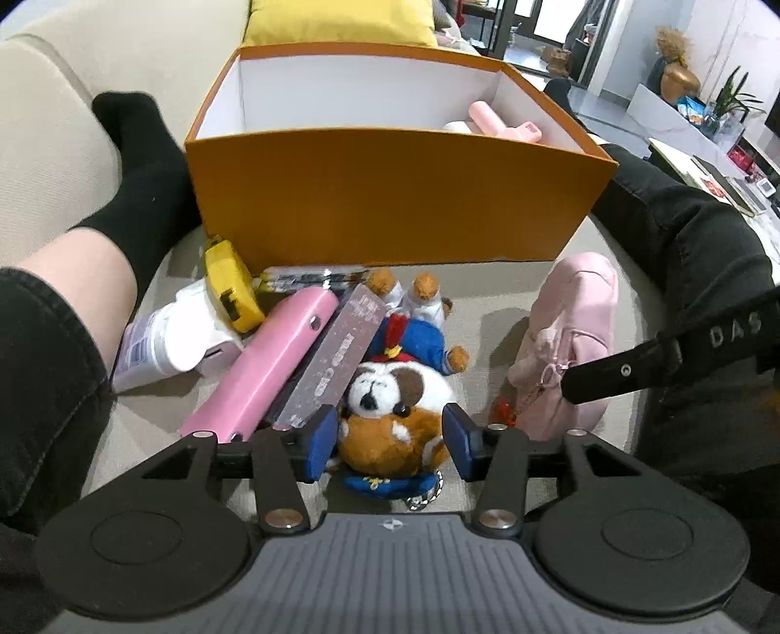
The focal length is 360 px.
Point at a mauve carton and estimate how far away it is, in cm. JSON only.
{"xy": [337, 351], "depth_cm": 16.4}
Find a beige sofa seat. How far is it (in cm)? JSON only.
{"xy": [488, 293], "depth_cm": 26.6}
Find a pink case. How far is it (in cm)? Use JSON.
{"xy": [263, 371], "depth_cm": 14.6}
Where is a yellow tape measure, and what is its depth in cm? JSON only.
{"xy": [229, 288], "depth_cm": 18.7}
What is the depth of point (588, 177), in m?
0.213
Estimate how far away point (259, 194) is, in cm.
18.2
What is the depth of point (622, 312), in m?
0.294
